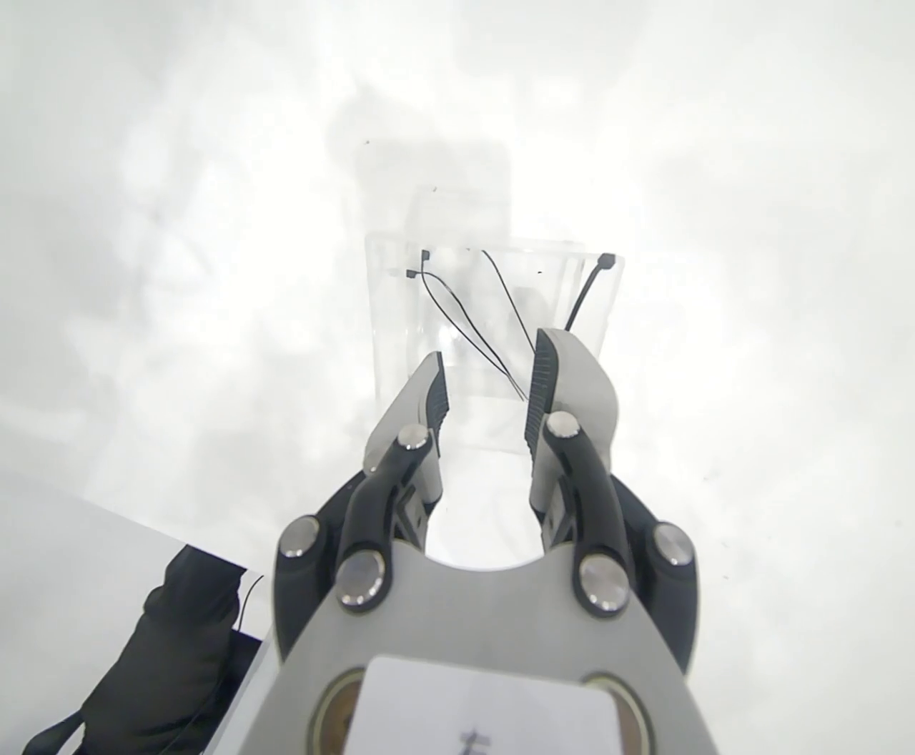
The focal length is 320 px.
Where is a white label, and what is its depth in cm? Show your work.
Pixel: (414, 706)
Opposite edges: (357, 705), (615, 705)
Size in pixels = 615 - 357 = 258 px
Real size ≈ 3.4 cm
Distance = focal length * real size / size in pixels = 320 * 3.4 / 258 = 4.2 cm
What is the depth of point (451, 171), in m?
0.143
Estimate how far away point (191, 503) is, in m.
0.231
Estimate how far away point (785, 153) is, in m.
0.133
